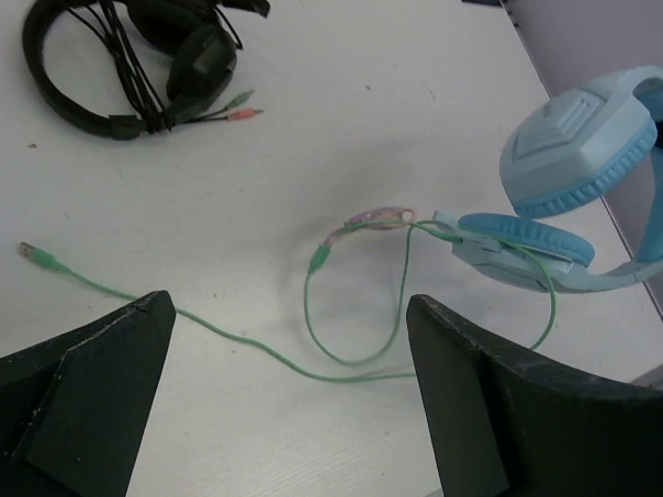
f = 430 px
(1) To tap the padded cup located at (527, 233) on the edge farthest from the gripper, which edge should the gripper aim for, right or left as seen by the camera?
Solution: Right
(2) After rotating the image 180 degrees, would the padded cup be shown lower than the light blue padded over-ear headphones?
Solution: No
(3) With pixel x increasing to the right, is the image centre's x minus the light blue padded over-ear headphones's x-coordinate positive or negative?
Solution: Negative
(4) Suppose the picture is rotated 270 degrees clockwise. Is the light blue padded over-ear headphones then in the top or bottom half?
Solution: Top
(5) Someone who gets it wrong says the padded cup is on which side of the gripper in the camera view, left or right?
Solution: Left
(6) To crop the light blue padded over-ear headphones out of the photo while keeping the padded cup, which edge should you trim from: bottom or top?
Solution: Top
